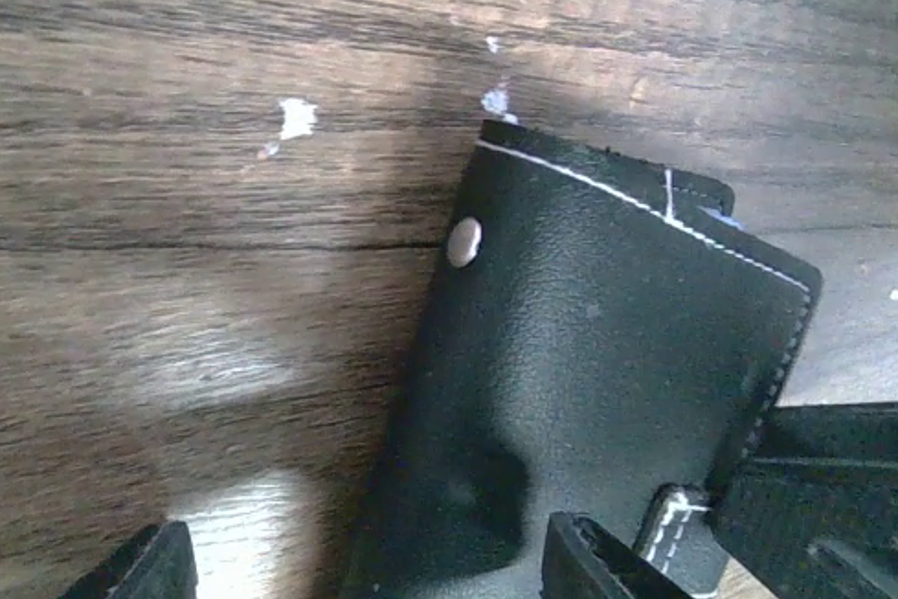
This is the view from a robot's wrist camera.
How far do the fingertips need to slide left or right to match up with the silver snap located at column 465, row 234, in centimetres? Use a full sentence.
In the left-right direction, the silver snap located at column 465, row 234 is displaced from the claw by 1.3 centimetres to the right.
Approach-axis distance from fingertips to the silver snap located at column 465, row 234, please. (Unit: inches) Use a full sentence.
The forward distance from the fingertips along the gripper's axis to the silver snap located at column 465, row 234 is 0.8 inches.
